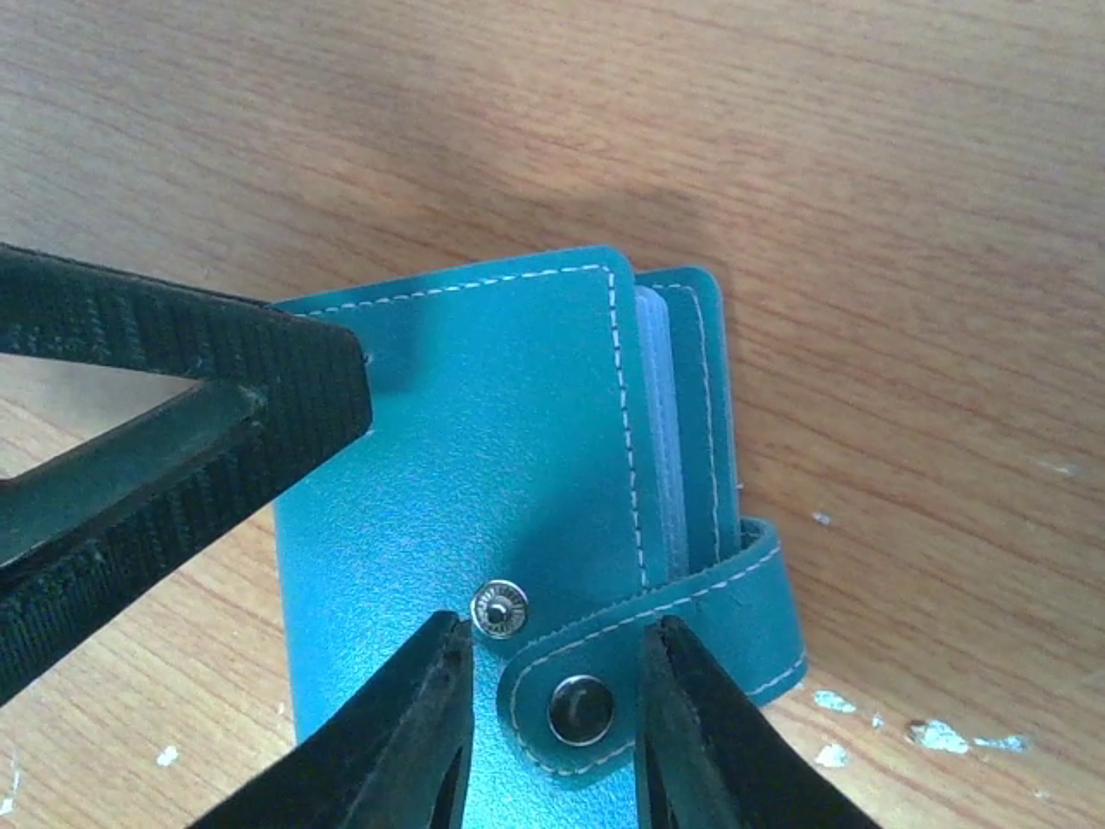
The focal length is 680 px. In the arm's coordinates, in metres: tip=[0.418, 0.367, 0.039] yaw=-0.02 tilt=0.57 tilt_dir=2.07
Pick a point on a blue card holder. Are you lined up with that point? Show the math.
Blue card holder: at (546, 449)
Spot straight below the gripper: (562, 641)
Error right in the picture ≈ -0.004 m
Error up in the picture ≈ 0.027 m
Picture right, in the arm's axes = (cos(yaw), sin(yaw)) = (cos(-0.02), sin(-0.02)) = (1.000, -0.020)
Picture up, in the arm's axes = (-sin(yaw), cos(yaw)) = (0.020, 1.000)
Move = error right * picture right + error up * picture up = -0.004 * (1.000, -0.020) + 0.027 * (0.020, 1.000) = (-0.003, 0.027) m
New position = tip + move = (0.418, 0.367) + (-0.003, 0.027) = (0.415, 0.394) m
Distance to move = sqrt((-0.003)^2 + 0.027^2) = 0.027 m
Lined up (within 0.02 m)? 0.027 >= 0.02, so no
